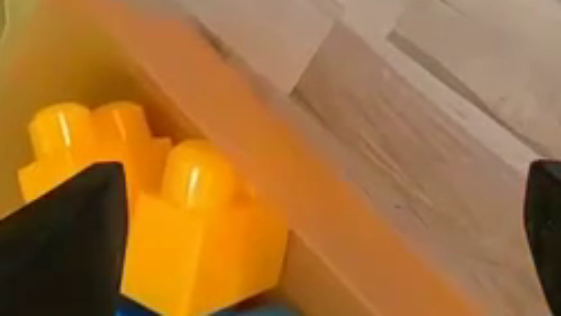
What's the camera's distance to the yellow block located at x=209, y=234? Use mm.
I'd say 243 millimeters.
For my lab report, what is the width of the yellow block located at x=209, y=234? Use mm.
Just about 60 millimeters.
